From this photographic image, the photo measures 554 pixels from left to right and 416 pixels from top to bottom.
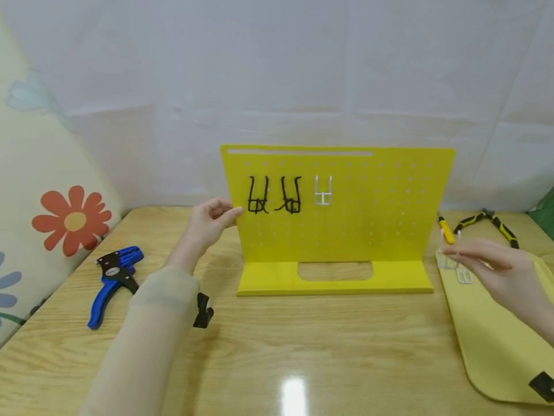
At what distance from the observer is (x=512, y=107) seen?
484 millimetres

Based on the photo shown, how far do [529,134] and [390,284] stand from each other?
45.4cm

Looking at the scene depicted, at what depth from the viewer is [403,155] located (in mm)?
417

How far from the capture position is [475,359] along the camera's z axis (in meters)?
0.38

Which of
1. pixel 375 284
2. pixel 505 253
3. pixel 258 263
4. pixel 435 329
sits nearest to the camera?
pixel 505 253

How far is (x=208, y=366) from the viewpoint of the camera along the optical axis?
428 millimetres

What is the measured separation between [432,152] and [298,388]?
0.43 m

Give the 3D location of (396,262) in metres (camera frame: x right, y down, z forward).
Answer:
(0.242, 0.123, 0.539)

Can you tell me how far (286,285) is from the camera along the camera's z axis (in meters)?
0.53

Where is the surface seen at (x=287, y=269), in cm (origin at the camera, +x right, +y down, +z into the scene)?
(2.2, 13.2, 55.7)

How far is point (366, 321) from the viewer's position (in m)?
0.45

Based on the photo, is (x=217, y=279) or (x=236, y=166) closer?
(x=236, y=166)

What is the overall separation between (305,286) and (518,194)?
0.56 m

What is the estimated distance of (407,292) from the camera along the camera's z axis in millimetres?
484

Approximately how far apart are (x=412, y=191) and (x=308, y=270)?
25.8 centimetres

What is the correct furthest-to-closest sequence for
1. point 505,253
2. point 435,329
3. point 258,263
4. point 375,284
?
1. point 258,263
2. point 375,284
3. point 435,329
4. point 505,253

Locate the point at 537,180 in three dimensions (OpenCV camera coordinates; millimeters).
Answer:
(598, -70, 547)

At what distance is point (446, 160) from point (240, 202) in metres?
0.35

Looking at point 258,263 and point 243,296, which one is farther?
point 258,263

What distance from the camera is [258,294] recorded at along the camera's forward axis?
51.6 cm

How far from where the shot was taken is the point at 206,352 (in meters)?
0.44

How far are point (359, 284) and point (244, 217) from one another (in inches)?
9.90

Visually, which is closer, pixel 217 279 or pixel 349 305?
pixel 349 305
